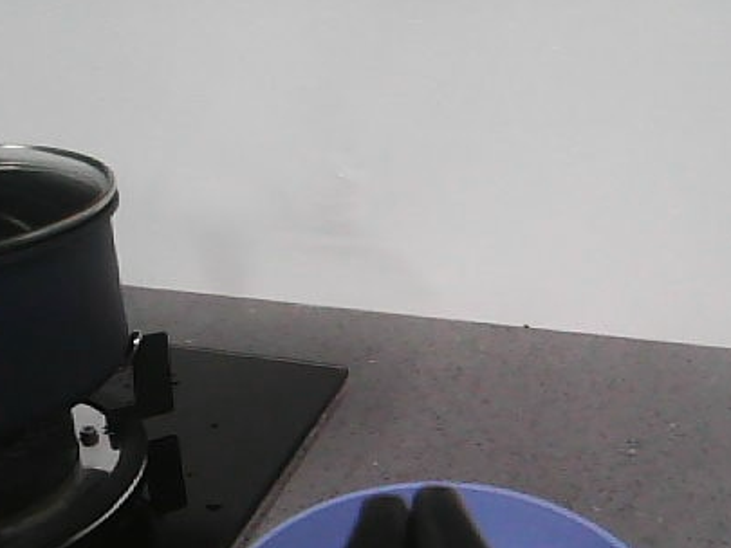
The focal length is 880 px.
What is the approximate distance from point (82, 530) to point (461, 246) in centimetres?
32.8

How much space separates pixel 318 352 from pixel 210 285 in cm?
14.2

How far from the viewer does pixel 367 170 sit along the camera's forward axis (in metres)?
0.634

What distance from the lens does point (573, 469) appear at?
1.538 ft

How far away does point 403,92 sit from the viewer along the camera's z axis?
0.608 meters

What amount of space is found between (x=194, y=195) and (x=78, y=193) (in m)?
0.252

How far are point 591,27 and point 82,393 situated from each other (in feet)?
1.231

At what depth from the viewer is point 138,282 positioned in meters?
0.724

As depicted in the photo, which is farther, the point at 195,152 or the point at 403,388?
the point at 195,152

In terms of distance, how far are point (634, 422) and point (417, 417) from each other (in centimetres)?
12.8

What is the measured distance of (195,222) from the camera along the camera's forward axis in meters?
0.689

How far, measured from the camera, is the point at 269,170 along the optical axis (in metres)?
0.656

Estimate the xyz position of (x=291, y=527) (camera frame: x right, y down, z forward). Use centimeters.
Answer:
(-2.6, 9.1, 31.5)

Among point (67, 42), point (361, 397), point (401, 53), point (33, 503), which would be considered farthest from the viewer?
point (67, 42)

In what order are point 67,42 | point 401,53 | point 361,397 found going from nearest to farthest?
point 361,397 → point 401,53 → point 67,42

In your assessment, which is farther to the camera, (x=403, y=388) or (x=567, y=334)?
(x=567, y=334)

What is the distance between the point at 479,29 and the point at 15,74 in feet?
1.143

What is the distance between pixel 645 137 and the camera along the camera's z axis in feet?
1.883

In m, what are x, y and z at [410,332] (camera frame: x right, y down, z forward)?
(0.033, 0.042, 0.633)

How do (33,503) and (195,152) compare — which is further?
(195,152)

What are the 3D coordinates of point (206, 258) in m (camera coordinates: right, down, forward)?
(-0.123, -0.012, 0.697)

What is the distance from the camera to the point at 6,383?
0.375 m

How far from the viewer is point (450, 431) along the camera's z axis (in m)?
0.509
